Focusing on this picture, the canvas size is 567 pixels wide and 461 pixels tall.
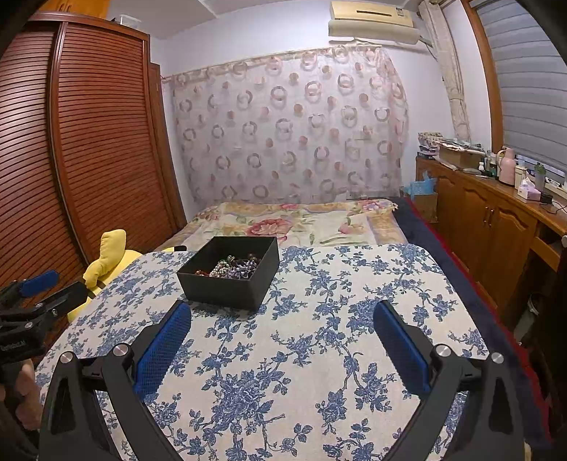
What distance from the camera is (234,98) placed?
6.146 ft

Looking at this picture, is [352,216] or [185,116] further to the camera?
[185,116]

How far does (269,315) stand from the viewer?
0.969 ft

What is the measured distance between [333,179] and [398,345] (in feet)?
7.12

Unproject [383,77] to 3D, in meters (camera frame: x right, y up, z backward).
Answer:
(0.948, 1.471, -1.608)

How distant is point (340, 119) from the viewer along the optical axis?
1872mm

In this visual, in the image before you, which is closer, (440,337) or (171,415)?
(171,415)

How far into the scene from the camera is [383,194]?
208.0 cm

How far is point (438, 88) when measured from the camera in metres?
1.52

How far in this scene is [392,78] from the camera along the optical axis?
1.59 metres

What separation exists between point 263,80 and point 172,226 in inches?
61.41

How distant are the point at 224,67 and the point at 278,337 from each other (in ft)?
7.75

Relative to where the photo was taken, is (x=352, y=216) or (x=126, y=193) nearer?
(x=126, y=193)

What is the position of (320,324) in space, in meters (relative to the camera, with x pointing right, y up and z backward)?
(0.048, -0.120, -0.268)

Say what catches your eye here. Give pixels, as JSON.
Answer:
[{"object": "jewelry", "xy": [232, 266]}]

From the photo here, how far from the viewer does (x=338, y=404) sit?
164 millimetres

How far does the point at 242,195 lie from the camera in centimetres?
229.0
